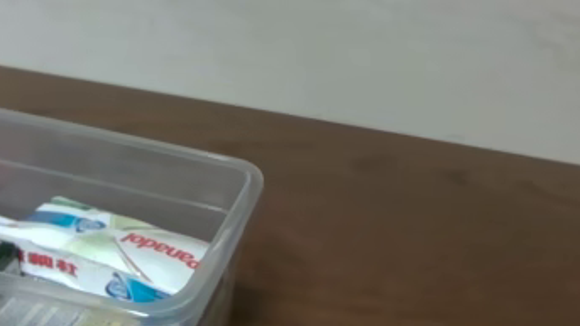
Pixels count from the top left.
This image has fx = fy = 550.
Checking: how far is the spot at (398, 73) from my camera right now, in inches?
~23 in.
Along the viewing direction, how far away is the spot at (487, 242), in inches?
~18 in.
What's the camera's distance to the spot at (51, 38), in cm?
~62 cm.
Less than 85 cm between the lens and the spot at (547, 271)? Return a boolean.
True
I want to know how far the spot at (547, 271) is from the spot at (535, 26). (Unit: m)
~0.25 m.
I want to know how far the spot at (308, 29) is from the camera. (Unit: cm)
~58 cm.
